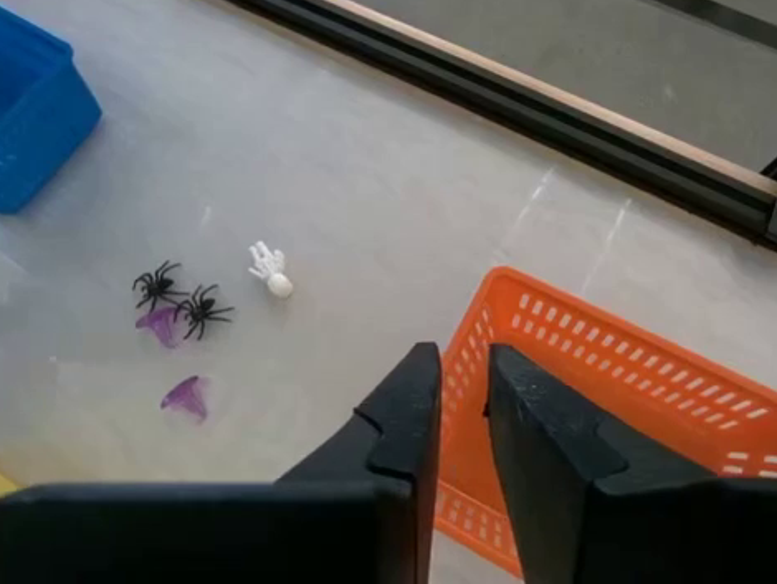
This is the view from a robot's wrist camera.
the orange basket at (693, 404) horizontal side vs hand = Right.
Wrist camera up/down from the gripper axis toward the orange basket at (693, 404) = Down.
TCP to the orange basket at (693, 404) along tool axis = 126 millimetres.
